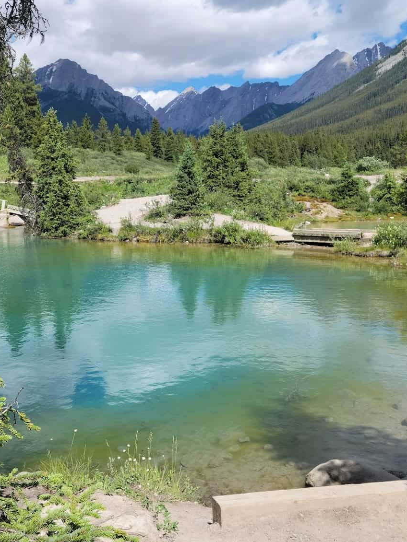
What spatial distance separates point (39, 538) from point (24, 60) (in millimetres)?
72257

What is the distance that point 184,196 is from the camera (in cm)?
3616

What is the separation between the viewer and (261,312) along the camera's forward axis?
1619 centimetres

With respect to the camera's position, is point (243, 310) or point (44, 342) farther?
point (243, 310)

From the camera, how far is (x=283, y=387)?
33.2 ft

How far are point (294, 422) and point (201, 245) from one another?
25371mm

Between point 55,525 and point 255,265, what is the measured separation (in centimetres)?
2298

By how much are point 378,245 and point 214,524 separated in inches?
983

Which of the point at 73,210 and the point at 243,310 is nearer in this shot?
the point at 243,310

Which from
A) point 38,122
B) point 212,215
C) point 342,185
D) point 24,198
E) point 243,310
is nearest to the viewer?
point 24,198

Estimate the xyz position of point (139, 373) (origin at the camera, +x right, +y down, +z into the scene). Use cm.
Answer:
(-150, 243, 1101)

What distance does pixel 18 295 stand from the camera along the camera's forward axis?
1843 centimetres

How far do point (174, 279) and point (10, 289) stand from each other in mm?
7113

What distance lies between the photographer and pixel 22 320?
15.2 meters

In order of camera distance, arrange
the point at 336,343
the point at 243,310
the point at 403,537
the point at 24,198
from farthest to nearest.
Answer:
the point at 243,310, the point at 336,343, the point at 24,198, the point at 403,537

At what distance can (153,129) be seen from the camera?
7768 centimetres

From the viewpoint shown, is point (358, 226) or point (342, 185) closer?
point (358, 226)

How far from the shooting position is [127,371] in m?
11.2

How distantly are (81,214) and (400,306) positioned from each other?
91.0 feet

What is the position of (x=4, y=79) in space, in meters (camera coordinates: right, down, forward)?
(-2.02, -1.94, 4.68)

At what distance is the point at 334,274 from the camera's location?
897 inches

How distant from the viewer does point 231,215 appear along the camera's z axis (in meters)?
37.0

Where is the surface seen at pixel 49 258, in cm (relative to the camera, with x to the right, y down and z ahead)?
(-904, -73, 2723)
